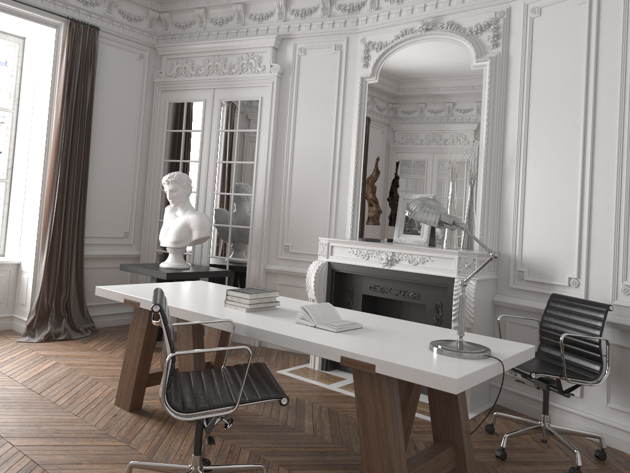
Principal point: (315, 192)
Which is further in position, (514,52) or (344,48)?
(344,48)

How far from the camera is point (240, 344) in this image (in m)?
5.45

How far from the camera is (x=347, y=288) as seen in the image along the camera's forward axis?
476 centimetres

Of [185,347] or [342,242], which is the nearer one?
[185,347]

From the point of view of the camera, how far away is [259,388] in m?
2.37

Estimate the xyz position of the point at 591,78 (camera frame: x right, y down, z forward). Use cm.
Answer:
(190, -78, 374)

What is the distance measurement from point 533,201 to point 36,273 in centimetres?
456

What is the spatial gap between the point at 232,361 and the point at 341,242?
143 centimetres

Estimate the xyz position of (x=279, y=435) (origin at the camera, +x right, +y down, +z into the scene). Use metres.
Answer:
(-0.21, 1.45, 3.26)

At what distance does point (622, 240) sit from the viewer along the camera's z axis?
11.4 feet

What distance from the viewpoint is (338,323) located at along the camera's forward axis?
275 cm

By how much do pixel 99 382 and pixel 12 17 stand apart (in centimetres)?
356

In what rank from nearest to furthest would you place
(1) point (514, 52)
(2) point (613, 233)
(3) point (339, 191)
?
(2) point (613, 233) < (1) point (514, 52) < (3) point (339, 191)

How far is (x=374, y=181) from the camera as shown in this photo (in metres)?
4.73

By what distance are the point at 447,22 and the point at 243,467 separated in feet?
12.3

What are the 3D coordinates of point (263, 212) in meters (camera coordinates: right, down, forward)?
(-0.52, 0.20, 5.48)

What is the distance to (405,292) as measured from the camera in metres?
4.40

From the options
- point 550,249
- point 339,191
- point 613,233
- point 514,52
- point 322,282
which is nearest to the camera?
point 613,233

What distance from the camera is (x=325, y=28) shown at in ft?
17.7

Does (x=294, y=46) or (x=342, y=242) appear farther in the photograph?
(x=294, y=46)

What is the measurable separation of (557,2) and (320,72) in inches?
88.6

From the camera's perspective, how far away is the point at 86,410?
344 cm

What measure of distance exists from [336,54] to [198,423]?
3948 mm
